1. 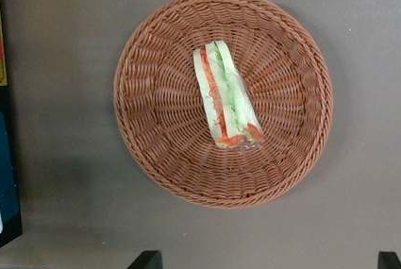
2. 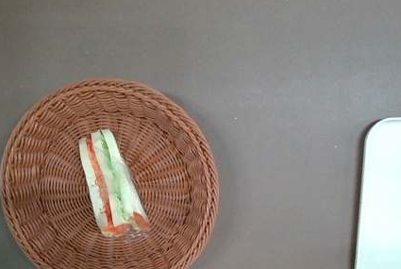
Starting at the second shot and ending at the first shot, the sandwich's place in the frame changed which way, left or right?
right
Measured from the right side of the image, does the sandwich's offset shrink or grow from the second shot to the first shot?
shrink
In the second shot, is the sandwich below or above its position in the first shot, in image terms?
below
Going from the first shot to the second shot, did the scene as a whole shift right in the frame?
no
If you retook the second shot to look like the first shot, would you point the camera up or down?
down
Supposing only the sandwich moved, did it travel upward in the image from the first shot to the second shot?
no
